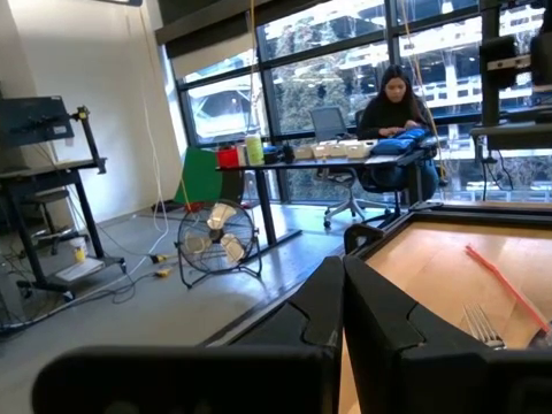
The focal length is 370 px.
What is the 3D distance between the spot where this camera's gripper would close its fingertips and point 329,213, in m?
3.38

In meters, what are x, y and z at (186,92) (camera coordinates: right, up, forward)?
(-1.183, 1.533, 5.106)

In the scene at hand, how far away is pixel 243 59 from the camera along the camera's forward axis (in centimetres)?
441.5

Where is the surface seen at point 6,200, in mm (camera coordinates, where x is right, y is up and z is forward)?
(-1877, 43, 2747)

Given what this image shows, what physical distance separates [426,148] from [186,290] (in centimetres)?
184.4

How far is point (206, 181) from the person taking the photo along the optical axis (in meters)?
3.70

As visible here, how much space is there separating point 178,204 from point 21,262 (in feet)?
6.67

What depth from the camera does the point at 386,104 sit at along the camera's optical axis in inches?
103.32

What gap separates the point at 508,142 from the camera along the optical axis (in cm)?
98.2

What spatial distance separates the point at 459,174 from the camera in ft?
10.54

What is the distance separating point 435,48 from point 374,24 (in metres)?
0.62

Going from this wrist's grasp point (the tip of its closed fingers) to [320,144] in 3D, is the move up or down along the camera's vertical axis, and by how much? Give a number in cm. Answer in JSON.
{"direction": "up", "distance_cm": 45.7}

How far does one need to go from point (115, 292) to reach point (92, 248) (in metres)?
0.92

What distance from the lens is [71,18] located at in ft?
13.93

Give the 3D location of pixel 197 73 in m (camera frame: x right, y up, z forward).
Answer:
(-1.008, 1.731, 4.913)

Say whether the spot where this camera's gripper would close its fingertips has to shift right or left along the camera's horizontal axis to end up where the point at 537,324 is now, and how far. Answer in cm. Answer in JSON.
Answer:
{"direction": "right", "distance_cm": 27.3}

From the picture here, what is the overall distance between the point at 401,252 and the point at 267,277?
199.2 centimetres

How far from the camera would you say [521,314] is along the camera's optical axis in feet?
1.35

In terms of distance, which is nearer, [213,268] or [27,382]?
[27,382]

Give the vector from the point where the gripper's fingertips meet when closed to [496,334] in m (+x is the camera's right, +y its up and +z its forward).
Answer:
(0.221, -0.119, 0.276)

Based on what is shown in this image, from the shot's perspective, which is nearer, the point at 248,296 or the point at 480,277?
the point at 480,277

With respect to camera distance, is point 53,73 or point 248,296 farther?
point 53,73

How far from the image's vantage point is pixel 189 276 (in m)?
2.87

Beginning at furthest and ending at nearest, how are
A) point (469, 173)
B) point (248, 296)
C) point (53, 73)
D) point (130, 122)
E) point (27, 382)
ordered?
point (130, 122)
point (53, 73)
point (469, 173)
point (248, 296)
point (27, 382)

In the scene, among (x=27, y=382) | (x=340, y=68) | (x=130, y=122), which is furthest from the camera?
(x=130, y=122)

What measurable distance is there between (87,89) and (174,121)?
1121mm

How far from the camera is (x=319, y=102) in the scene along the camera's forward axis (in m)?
3.94
